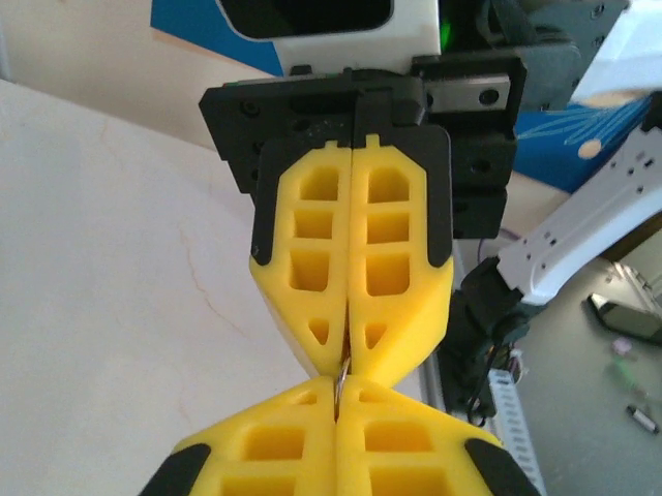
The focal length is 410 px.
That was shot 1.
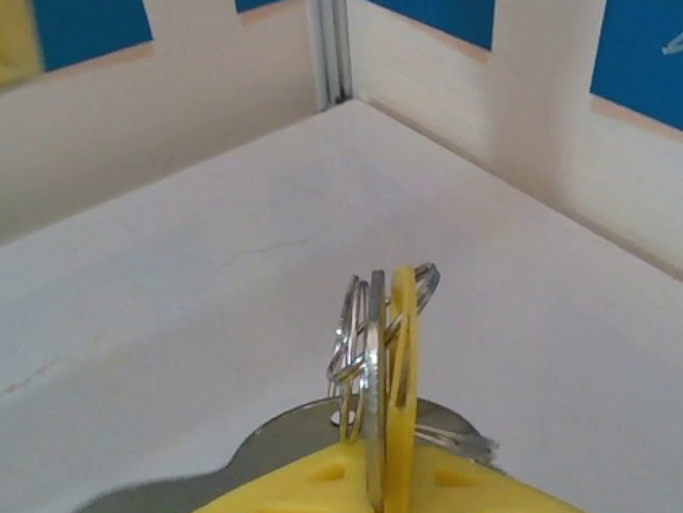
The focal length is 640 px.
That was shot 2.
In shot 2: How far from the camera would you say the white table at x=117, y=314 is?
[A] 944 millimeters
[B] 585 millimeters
B

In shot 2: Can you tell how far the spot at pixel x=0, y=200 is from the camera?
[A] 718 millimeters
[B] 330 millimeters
A

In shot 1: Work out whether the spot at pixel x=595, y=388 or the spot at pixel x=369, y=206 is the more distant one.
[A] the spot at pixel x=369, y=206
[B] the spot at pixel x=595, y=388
B

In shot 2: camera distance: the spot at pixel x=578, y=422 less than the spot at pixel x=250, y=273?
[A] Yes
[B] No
A

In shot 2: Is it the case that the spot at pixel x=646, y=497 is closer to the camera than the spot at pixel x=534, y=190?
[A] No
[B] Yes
B

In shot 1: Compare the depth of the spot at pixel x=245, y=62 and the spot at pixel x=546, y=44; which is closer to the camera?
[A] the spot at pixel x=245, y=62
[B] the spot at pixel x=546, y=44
B

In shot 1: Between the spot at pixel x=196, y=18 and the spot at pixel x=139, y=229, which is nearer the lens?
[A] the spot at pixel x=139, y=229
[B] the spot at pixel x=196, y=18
A

